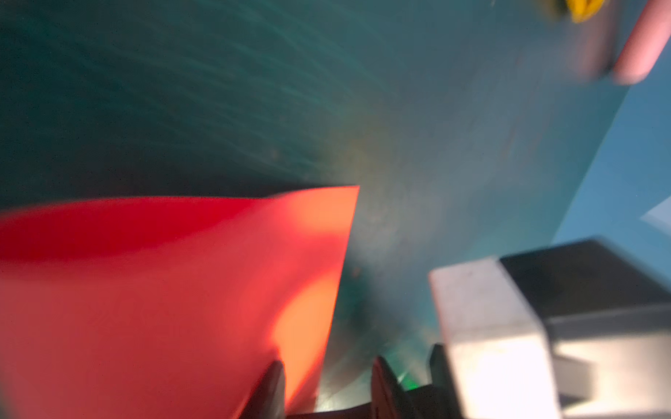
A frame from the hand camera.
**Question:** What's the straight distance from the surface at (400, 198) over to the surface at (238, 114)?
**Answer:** 79 mm

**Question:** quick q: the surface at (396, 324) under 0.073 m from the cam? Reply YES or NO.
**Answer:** NO

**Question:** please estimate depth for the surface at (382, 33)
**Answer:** The depth is 79 mm.

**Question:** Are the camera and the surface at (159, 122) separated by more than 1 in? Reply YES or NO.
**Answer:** YES

